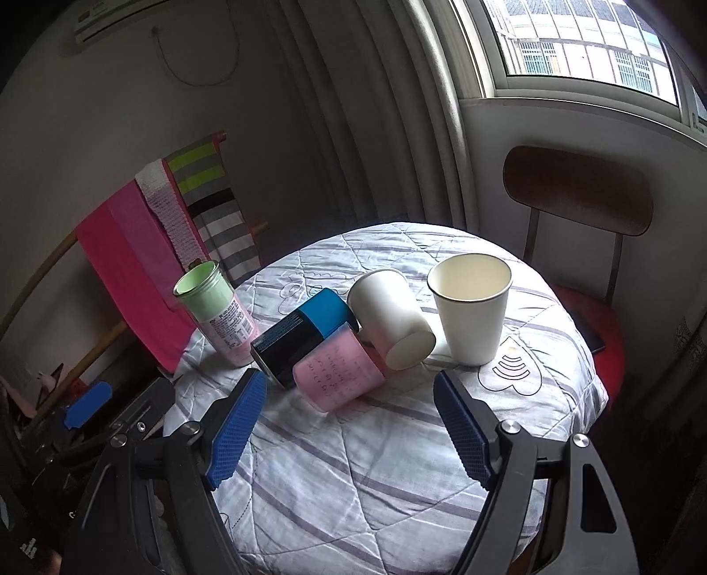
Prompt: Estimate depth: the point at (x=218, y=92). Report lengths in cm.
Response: 95.2 cm

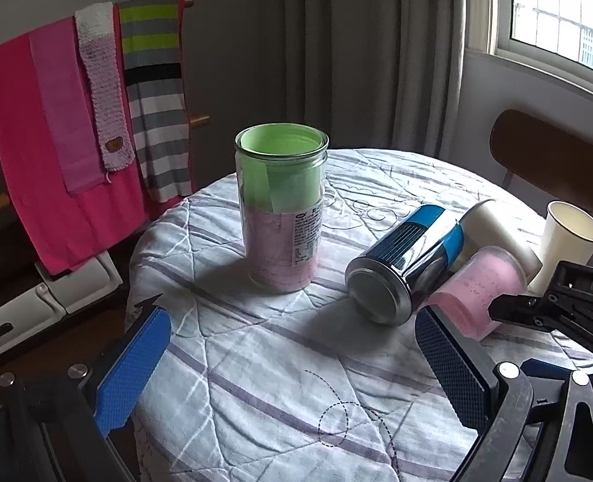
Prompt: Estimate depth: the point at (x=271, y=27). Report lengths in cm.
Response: 108.2 cm

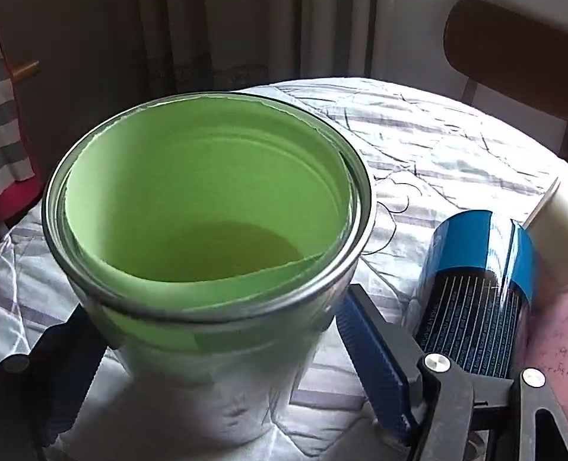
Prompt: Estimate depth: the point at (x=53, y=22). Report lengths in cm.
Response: 84.3 cm

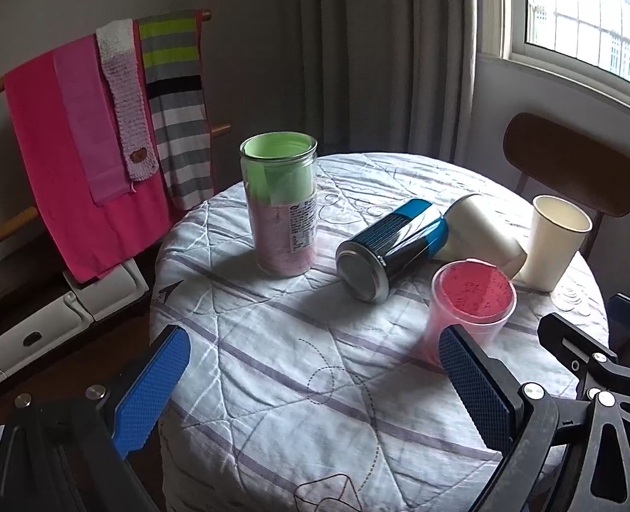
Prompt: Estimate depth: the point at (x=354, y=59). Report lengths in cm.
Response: 92.8 cm

